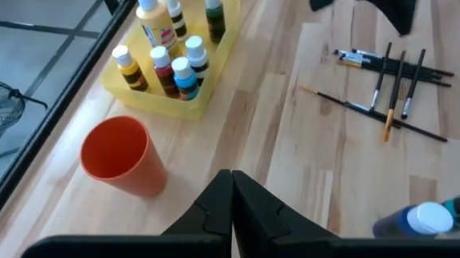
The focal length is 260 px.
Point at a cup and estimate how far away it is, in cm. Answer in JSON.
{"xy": [121, 157], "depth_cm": 36.6}
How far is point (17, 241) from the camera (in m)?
0.400
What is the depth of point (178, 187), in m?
0.398
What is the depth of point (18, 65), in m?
2.025
